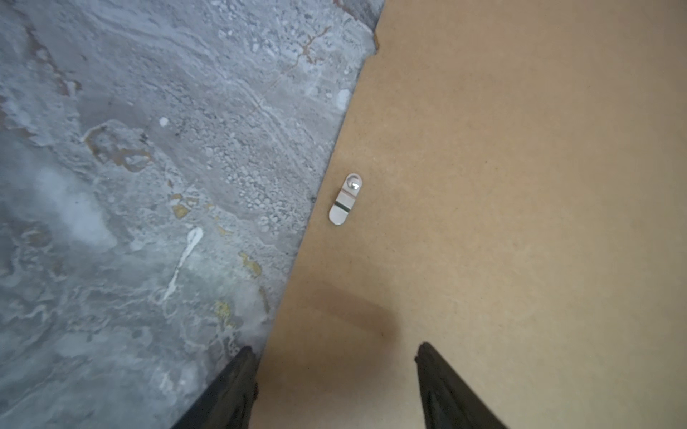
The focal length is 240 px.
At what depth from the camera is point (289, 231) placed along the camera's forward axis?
105 millimetres

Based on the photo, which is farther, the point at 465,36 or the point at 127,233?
the point at 465,36

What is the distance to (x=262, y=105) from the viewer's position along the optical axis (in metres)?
0.105

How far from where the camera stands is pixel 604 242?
132mm

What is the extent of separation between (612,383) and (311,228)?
180mm

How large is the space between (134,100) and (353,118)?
88mm

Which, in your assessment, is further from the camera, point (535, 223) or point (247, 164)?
point (535, 223)

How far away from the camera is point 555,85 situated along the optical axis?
0.131m

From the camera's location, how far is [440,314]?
0.113m

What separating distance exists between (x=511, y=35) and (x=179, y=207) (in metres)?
0.181

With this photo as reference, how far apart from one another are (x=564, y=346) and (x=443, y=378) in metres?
0.099

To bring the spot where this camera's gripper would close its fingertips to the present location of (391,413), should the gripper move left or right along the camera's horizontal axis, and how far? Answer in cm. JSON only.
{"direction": "right", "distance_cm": 2.5}

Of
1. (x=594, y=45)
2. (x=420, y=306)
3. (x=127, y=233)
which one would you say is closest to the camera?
(x=127, y=233)

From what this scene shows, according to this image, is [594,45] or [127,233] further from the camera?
[594,45]

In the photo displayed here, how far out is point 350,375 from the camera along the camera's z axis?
10.4 cm

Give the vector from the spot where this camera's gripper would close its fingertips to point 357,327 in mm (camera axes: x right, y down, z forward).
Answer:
(10, -7, 11)

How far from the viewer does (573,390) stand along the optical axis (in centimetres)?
12.5

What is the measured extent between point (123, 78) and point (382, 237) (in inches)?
4.70

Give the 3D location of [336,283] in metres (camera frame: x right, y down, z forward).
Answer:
(0.000, 0.025, 0.105)

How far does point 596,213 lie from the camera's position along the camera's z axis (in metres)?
0.131

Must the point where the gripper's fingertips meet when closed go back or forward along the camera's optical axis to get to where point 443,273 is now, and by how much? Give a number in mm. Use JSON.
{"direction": "forward", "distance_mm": 20}

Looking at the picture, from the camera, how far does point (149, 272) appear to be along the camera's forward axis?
0.092 m

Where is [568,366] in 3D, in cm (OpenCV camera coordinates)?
(11.9, 7.0, 12.4)

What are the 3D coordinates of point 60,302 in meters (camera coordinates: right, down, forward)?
(-0.097, 0.027, 0.085)

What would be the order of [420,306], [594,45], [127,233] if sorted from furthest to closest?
[594,45], [420,306], [127,233]

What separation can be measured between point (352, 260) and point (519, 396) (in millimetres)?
107

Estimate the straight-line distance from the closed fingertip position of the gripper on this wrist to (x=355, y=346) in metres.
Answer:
0.014
